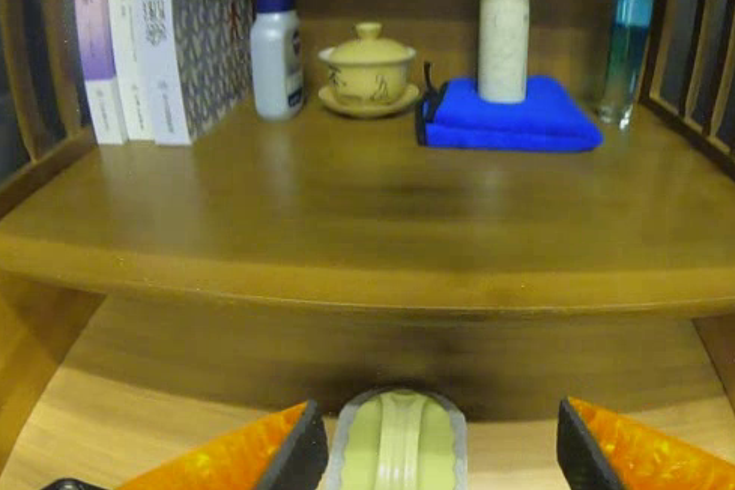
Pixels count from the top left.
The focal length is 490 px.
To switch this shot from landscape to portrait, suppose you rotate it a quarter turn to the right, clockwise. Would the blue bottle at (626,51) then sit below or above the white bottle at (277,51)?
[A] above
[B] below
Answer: B
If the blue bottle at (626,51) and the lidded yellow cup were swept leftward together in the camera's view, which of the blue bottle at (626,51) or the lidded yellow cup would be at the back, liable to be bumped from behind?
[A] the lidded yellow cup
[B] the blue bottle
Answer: B
